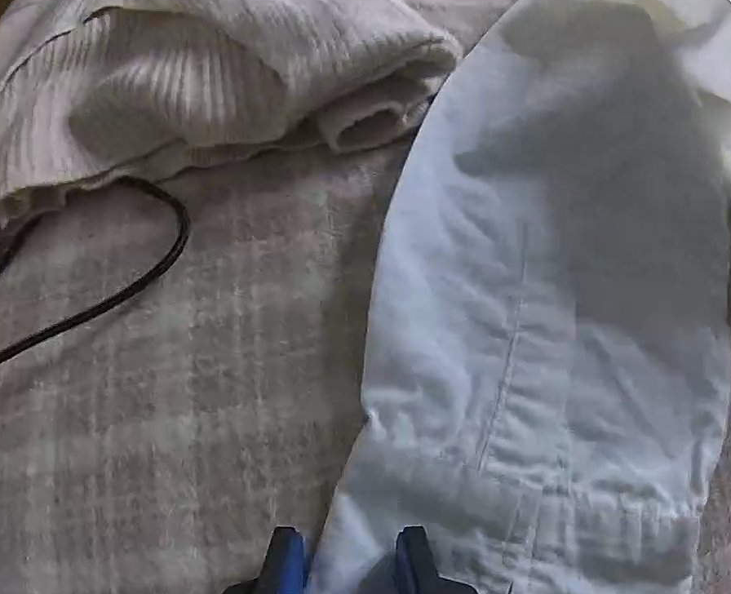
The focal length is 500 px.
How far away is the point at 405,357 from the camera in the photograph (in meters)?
0.142

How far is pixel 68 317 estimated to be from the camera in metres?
0.166

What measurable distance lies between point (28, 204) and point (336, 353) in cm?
14.7

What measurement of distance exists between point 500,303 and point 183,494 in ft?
0.373

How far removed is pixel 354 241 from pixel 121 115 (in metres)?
0.109

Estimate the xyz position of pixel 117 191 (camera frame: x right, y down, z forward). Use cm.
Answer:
(-10.5, -5.0, 19.6)

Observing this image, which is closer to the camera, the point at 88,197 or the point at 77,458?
the point at 77,458

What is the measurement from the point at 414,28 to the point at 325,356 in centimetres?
13.3

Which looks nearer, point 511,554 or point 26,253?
point 511,554

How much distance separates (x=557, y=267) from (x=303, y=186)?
97mm

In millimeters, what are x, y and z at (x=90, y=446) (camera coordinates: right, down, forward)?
(-90, 45, 141)

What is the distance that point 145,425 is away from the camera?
14.5 centimetres

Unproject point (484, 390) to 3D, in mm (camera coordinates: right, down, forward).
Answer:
(34, 26, 139)

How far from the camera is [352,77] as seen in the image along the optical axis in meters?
0.180

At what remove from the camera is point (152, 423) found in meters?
0.145

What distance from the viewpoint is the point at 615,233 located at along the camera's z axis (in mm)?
170

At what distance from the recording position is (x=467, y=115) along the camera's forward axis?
0.633ft

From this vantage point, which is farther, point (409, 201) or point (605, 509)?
point (409, 201)

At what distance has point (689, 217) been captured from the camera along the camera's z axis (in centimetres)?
17.8

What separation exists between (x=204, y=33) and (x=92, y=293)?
4.66 inches

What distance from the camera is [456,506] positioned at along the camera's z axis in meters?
0.122
